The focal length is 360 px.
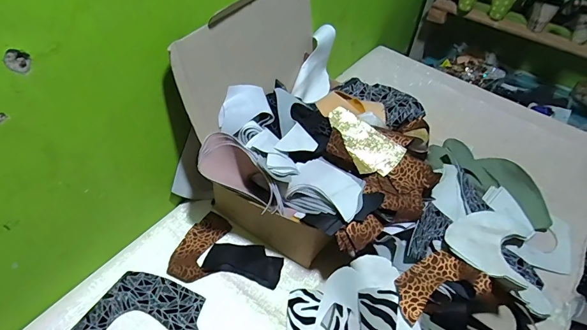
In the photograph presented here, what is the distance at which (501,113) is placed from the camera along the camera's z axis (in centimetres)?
85.4

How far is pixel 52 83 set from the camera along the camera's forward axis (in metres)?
0.37

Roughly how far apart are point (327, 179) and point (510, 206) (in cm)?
36.4

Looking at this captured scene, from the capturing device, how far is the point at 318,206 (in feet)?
1.71

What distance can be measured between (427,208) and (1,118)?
53.6 cm

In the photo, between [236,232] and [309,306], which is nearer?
[309,306]

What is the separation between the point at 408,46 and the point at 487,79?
28.4 centimetres

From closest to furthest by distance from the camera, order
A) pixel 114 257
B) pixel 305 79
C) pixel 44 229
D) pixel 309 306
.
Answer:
pixel 44 229, pixel 309 306, pixel 114 257, pixel 305 79

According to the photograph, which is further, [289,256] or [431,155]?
[431,155]

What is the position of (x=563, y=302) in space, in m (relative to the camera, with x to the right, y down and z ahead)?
(0.411, 0.210, 0.551)

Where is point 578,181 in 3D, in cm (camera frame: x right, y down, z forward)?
(55.3, 3.3, 70.3)

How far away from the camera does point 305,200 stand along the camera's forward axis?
0.53m

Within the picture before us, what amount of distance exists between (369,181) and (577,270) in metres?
0.39

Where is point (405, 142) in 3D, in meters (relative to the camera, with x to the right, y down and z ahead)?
(0.170, -0.034, 0.549)

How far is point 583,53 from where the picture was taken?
86.8 cm

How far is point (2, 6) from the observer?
0.980 ft

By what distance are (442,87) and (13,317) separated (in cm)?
92.9

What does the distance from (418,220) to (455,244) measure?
72mm

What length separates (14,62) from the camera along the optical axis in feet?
1.08

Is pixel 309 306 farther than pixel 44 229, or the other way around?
pixel 309 306

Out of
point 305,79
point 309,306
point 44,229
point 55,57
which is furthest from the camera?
point 305,79

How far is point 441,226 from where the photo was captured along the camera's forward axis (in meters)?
0.57

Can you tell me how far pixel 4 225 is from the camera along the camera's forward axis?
39.7 centimetres
